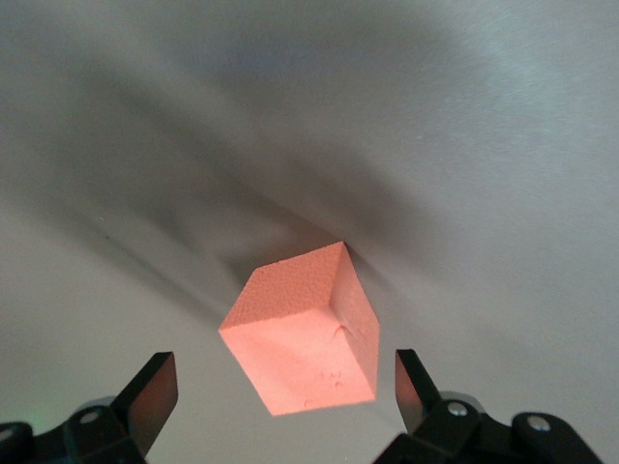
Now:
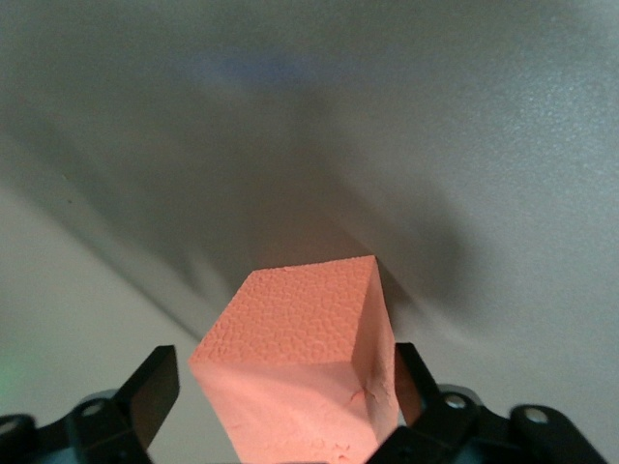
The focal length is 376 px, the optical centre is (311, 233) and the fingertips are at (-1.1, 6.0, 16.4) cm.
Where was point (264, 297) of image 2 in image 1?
[266, 282]
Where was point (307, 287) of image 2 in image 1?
[296, 270]
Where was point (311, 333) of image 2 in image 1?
[302, 295]
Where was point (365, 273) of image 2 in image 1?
[336, 253]
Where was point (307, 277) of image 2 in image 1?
[296, 264]
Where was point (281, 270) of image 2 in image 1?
[277, 263]
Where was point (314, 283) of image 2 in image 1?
[301, 267]
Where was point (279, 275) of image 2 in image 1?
[275, 267]
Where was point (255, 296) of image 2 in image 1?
[260, 283]
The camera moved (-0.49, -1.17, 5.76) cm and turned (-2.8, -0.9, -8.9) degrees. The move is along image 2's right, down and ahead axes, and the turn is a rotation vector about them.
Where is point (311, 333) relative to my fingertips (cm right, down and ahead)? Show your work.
In image 1: (302, 295)
Lens distortion: small
With the camera's turn undone = (302, 295) rotated by (2.8, 0.9, 8.9) degrees = (300, 275)
Parallax in y = 275 - 333 = -58 px
Pixels from centre = 275 - 233 = 42 px
Depth = (focal length * move down - pixels from centre * move ahead) / parallax = (376 * (-1.17) - 42 * 5.76) / (-58) = (-439.92 - 241.92) / (-58) = -681.84 / (-58) = 11.8 cm
Right of the camera = (x - centre x) * depth / focal length = (311 - 311) * 11.8 / 376 = 0.0 cm
Down from the camera = (y - centre y) * depth / focal length = (333 - 233) * 11.8 / 376 = 3.1 cm
Offset = (right, down, depth) - fingertips = (0.0, 3.1, 11.8) - (-1.1, 6.0, 16.4) = (1.1, -2.9, -4.6) cm
If I closed now, would that point be between the fingertips? no
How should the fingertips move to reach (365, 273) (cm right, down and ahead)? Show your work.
In image 1: (336, 253)
Lens distortion: small
With the camera's turn undone = (336, 253) rotated by (2.8, 0.9, 8.9) degrees = (340, 239)
Parallax in y = 239 - 273 = -34 px
Pixels from centre = 239 - 233 = 6 px
Depth = (focal length * move down - pixels from centre * move ahead) / parallax = (376 * (-1.17) - 6 * 5.76) / (-34) = (-439.92 - 34.56) / (-34) = -474.48 / (-34) = 14.0 cm
Right of the camera = (x - centre x) * depth / focal length = (365 - 311) * 14.0 / 376 = 2.0 cm
Down from the camera = (y - centre y) * depth / focal length = (273 - 233) * 14.0 / 376 = 1.5 cm
Offset = (right, down, depth) - fingertips = (2.0, 1.5, 14.0) - (-1.1, 6.0, 16.4) = (3.1, -4.5, -2.4) cm
If I closed now, would that point be between the fingertips? no
